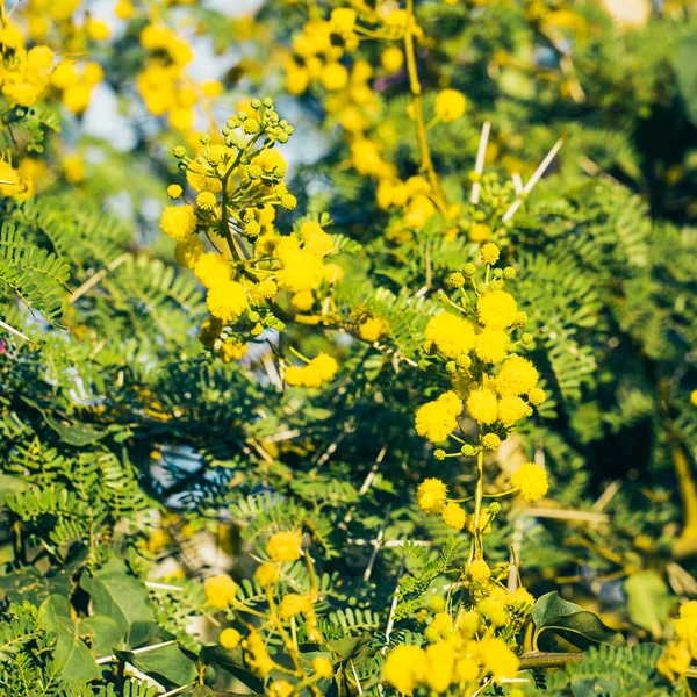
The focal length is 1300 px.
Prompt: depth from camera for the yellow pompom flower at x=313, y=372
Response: The yellow pompom flower at x=313, y=372 has a depth from the camera of 460 mm.

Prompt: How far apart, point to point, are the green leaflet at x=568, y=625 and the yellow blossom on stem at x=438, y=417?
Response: The distance from the green leaflet at x=568, y=625 to the yellow blossom on stem at x=438, y=417 is 82 mm.

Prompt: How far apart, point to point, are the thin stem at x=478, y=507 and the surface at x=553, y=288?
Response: A straight line from the thin stem at x=478, y=507 to the surface at x=553, y=288 would be 156 mm long.

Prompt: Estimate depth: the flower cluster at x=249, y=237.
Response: The distance from the camera to the flower cluster at x=249, y=237 is 430 mm.

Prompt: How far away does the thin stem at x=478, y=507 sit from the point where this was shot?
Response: As far as I can tell, the thin stem at x=478, y=507 is 416 mm from the camera.

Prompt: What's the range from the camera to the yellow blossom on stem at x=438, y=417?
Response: The yellow blossom on stem at x=438, y=417 is at a depth of 414 mm.

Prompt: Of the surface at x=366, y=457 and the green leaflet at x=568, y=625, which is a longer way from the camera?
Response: Of the surface at x=366, y=457 and the green leaflet at x=568, y=625, the one with the larger depth is the surface at x=366, y=457.

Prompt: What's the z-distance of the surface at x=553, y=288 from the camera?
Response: As far as I can tell, the surface at x=553, y=288 is 545 mm from the camera.

